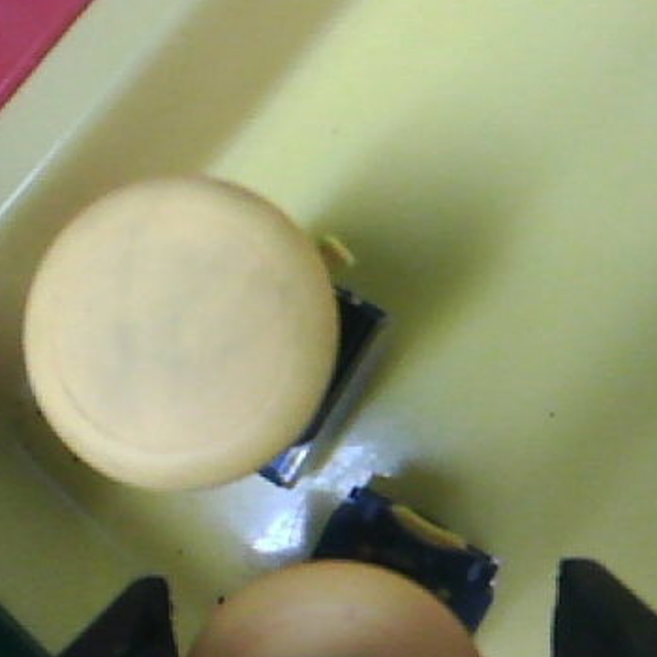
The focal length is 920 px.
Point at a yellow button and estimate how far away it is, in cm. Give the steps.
Position in the image: (181, 316)
Edge pixels: (25, 332), (336, 332)
Span in pixels = 336 - 25 = 311 px
True span ≈ 3.9 cm
Depth = focal length × true span / span in pixels = 920 × 3.9 / 311 = 11.5 cm
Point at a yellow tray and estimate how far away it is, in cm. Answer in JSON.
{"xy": [644, 198], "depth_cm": 18.1}
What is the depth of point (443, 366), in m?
0.184
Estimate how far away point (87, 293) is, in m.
0.115
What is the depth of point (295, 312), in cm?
11.3
